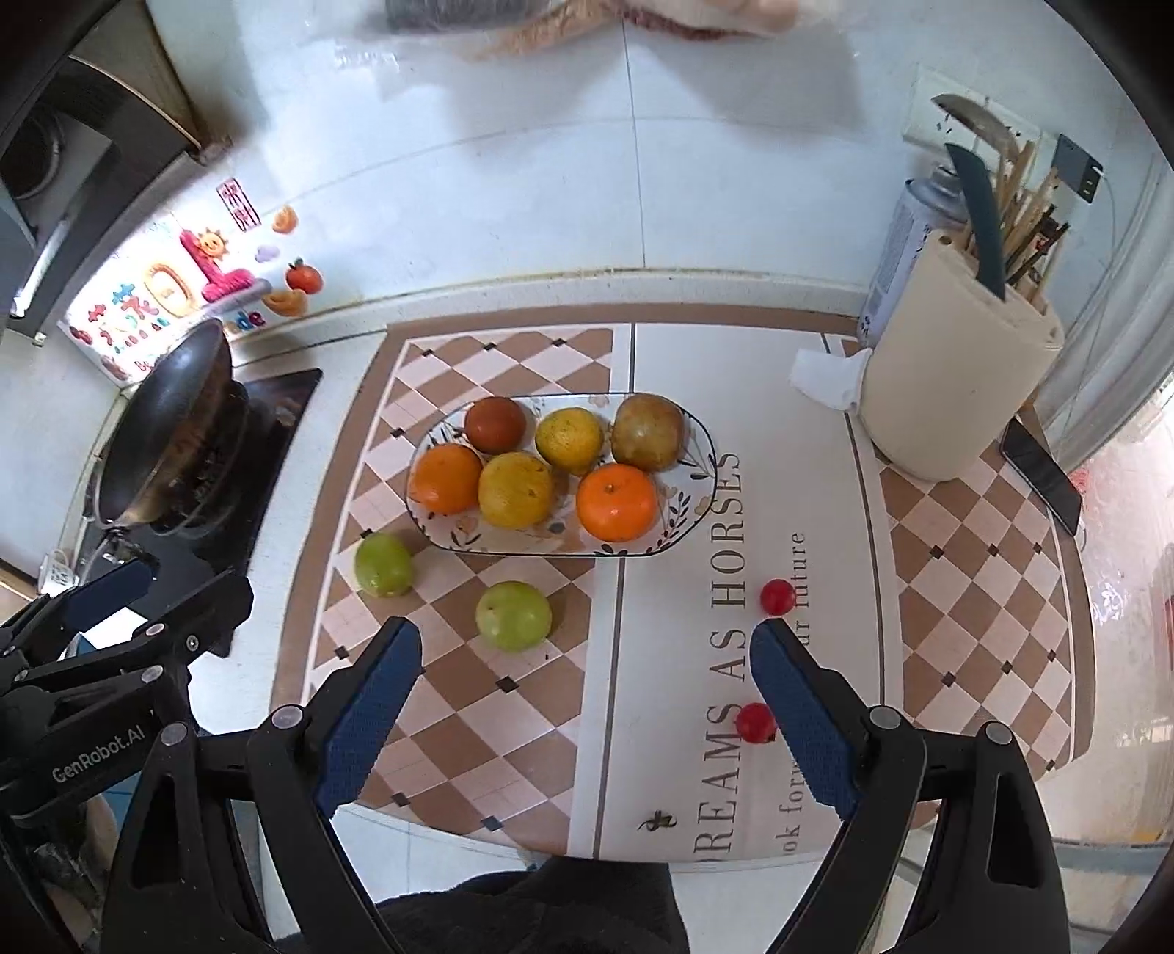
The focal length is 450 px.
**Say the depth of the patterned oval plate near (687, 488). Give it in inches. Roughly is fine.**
It's about 15 in away.

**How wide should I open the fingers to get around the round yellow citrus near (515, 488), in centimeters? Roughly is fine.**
6 cm, roughly.

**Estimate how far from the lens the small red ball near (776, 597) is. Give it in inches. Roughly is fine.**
Depth: 13 in.

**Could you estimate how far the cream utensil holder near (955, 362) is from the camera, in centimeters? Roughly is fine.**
Estimated at 25 cm.

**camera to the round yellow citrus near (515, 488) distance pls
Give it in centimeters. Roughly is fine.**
Roughly 34 cm from the viewpoint.

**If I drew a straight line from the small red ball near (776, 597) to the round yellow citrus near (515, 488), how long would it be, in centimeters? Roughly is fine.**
22 cm or so.

